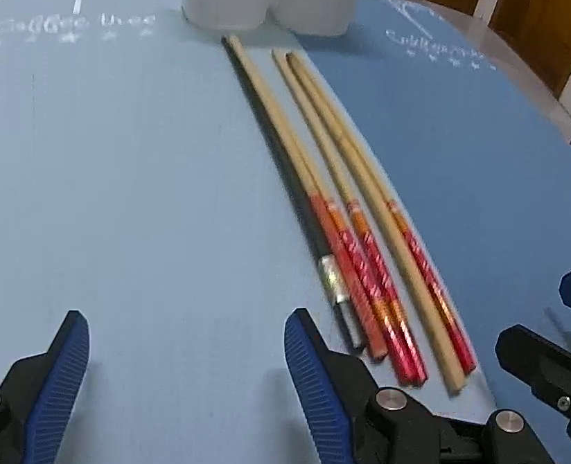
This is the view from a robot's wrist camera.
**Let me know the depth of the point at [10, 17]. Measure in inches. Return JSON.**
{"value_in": 10.2}

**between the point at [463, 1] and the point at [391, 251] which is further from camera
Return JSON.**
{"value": "point at [463, 1]"}

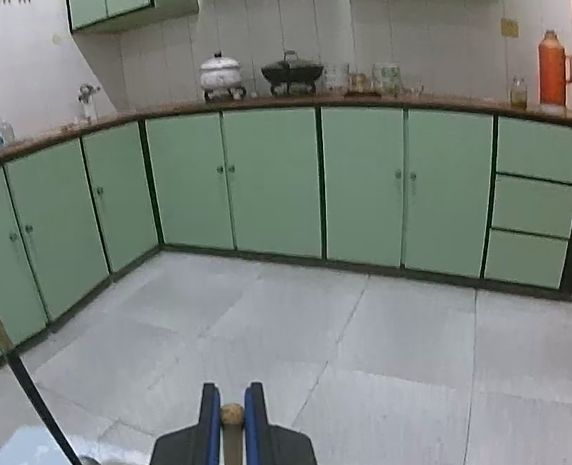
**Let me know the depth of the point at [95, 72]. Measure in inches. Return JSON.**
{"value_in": 95.3}

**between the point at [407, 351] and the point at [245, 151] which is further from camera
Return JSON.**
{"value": "point at [245, 151]"}

